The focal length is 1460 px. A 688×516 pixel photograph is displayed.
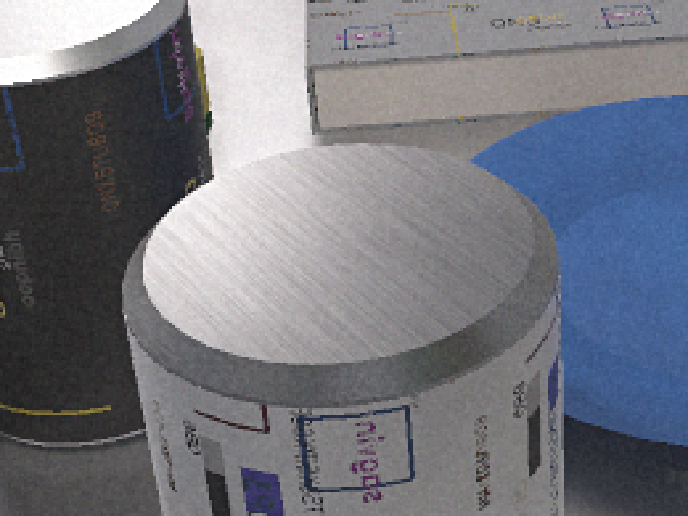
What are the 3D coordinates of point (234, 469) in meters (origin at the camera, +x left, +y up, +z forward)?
(0.017, -0.033, 0.232)

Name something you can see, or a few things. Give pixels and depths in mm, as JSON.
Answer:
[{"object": "can", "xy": [361, 456], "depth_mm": 224}]

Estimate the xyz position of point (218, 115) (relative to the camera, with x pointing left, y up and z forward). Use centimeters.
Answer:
(4.5, 5.1, 52.1)

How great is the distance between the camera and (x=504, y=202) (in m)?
0.252

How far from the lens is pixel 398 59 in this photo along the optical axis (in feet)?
1.601

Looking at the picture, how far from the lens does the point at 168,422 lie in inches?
9.39

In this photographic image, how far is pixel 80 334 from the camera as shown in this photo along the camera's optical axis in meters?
0.355

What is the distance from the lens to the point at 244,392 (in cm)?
22.2

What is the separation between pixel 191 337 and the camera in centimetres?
22.8

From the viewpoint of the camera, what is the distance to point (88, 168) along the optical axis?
1.089 feet

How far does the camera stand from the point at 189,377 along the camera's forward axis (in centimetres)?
22.6
